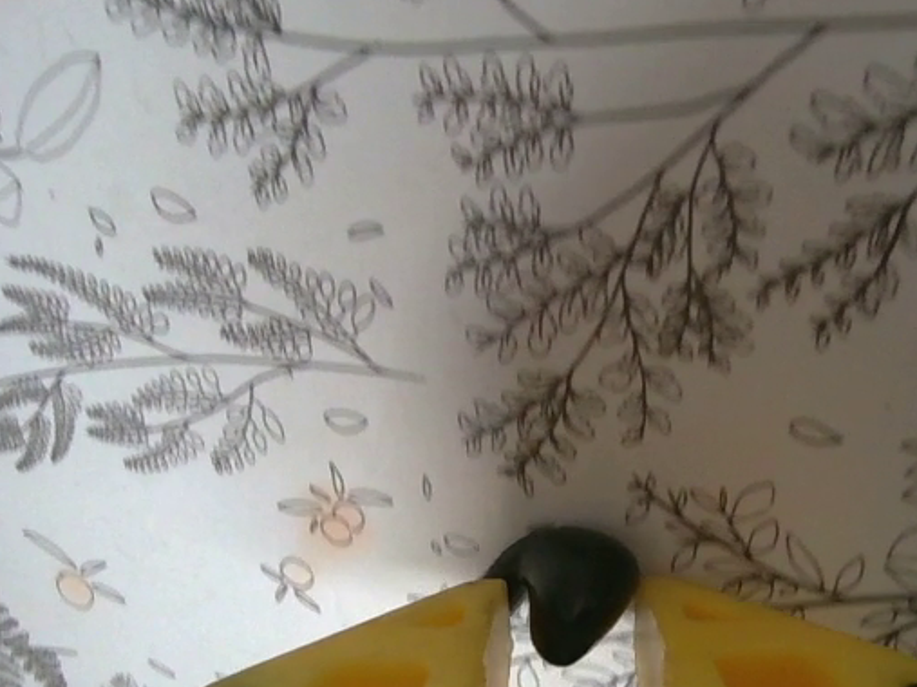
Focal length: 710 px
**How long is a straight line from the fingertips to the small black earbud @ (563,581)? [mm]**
Close to 7 mm.

